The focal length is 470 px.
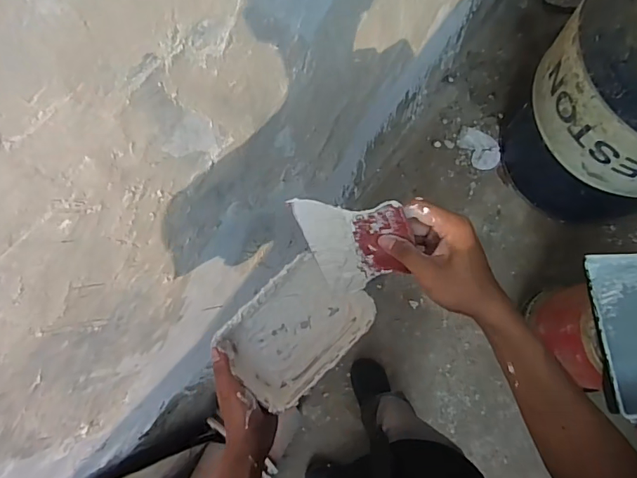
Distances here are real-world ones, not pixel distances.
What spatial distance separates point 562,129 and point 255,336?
3.532 ft

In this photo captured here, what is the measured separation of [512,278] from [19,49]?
1575 mm

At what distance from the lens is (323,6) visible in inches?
25.42

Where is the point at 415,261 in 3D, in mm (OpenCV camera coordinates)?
(86, 20, 409)

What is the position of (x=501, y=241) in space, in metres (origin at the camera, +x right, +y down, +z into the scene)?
(0.654, 0.009, 1.615)

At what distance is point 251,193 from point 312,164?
20.1 cm

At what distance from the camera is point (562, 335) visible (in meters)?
1.172

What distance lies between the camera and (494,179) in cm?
166.9

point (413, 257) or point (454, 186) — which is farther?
point (454, 186)

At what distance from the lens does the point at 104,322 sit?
659mm

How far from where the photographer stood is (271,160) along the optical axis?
2.660 ft

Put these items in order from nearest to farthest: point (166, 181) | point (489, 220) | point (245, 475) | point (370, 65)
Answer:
point (245, 475)
point (166, 181)
point (370, 65)
point (489, 220)

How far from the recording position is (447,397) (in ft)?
5.040

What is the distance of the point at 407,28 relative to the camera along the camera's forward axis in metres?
1.008

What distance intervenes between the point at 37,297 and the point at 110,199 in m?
0.123

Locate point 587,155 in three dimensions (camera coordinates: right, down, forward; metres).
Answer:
(0.723, -0.224, 1.199)

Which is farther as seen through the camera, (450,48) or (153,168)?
(450,48)

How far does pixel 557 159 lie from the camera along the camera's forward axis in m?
1.320

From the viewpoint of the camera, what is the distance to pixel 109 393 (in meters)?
0.810

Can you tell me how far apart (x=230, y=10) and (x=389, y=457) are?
0.526 meters

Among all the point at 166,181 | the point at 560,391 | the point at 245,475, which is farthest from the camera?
the point at 166,181

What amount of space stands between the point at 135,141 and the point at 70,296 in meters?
0.201

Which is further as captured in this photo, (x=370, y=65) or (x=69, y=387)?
(x=370, y=65)
